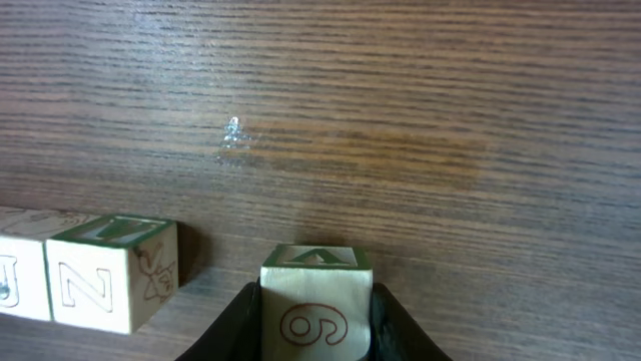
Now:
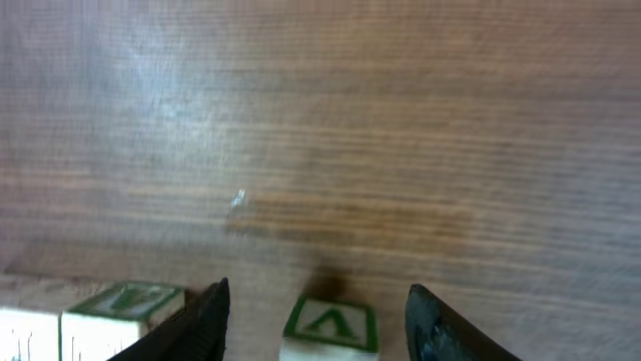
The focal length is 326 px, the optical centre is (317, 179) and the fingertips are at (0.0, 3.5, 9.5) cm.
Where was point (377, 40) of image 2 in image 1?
out of view
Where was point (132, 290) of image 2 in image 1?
[121, 221]
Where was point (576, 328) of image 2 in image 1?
[585, 265]
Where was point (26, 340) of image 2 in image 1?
[11, 265]
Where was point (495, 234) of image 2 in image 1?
[510, 165]
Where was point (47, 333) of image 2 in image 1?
[32, 258]
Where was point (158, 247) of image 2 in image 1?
[147, 177]
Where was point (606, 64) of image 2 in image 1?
out of view
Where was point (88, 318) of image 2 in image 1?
[74, 244]
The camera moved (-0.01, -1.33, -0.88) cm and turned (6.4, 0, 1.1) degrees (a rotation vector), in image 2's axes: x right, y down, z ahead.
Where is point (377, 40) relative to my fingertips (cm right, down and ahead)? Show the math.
In image 1: out of view, so can't triangulate
Depth ~ 11.7 cm
Right of the camera = (x - centre x) * depth / focal length = (377 - 317) * 11.7 / 326 = 2.2 cm
Down from the camera = (y - centre y) * depth / focal length = (40 - 179) * 11.7 / 326 = -5.0 cm
From the fingertips = (right, down, depth) - fingertips = (2.2, -5.0, 11.7) - (0.0, 3.5, 9.5) = (2.2, -8.5, 2.2) cm
Between the fingers? no
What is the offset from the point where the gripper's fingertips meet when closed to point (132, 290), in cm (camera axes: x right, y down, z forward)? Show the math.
In image 1: (121, 221)
Lens distortion: small
With the camera's turn undone = (121, 221) rotated by (-6.4, 0, -1.1) degrees = (118, 263)
Parallax in y = 263 - 290 = -27 px
Pixels from centre = 263 - 179 = 84 px
Depth = (focal length * move down - pixels from centre * move ahead) / parallax = (326 * (-1.33) - 84 * (-0.88)) / (-27) = (-433.58 - (-73.92)) / (-27) = -359.66 / (-27) = 13.3 cm
Right of the camera = (x - centre x) * depth / focal length = (132 - 317) * 13.3 / 326 = -7.5 cm
Down from the camera = (y - centre y) * depth / focal length = (290 - 179) * 13.3 / 326 = 4.5 cm
From the fingertips = (right, down, depth) - fingertips = (-7.5, 4.5, 13.3) - (0.0, 3.5, 9.5) = (-7.5, 1.0, 3.8) cm
Between the fingers? no
